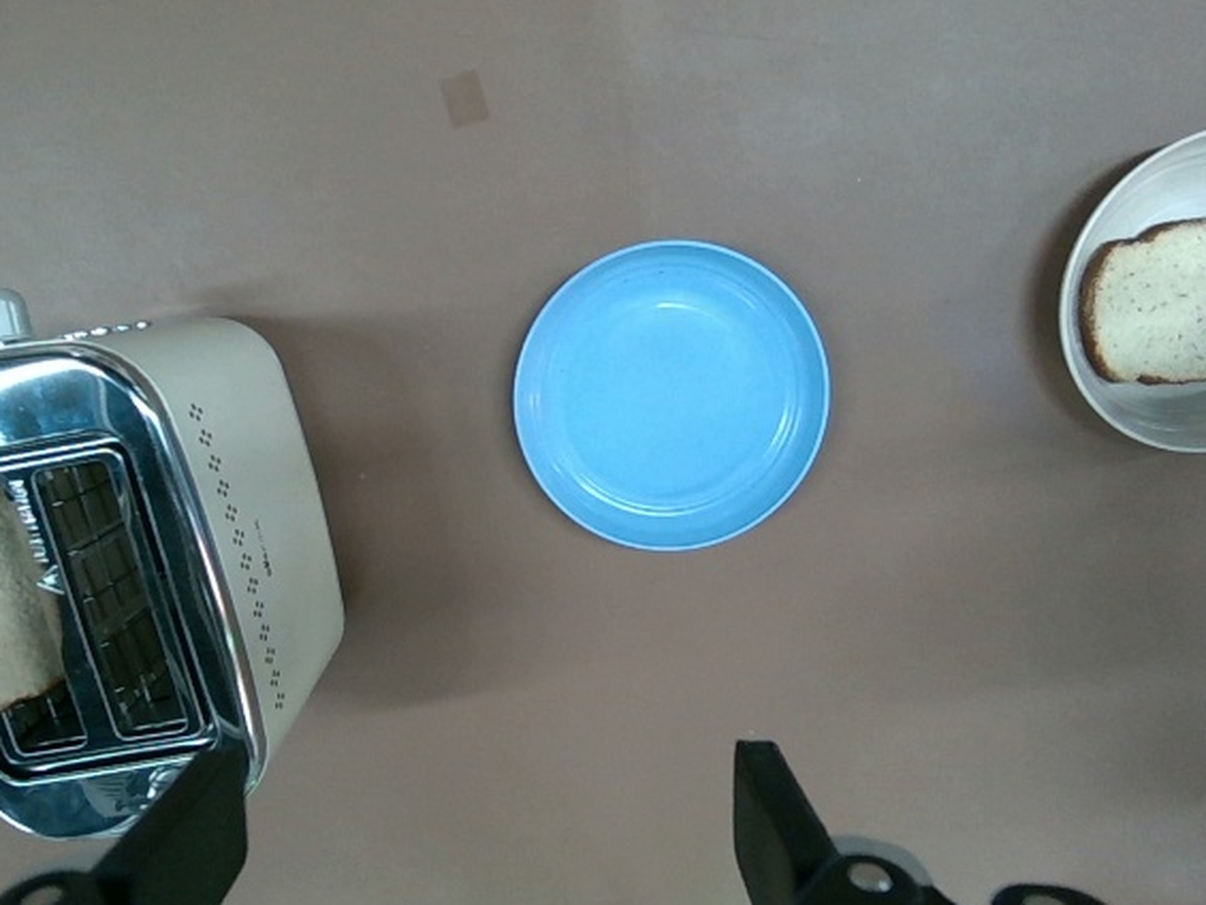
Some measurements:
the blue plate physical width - 199 mm
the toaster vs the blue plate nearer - the toaster
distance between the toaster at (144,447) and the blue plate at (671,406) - 315 mm
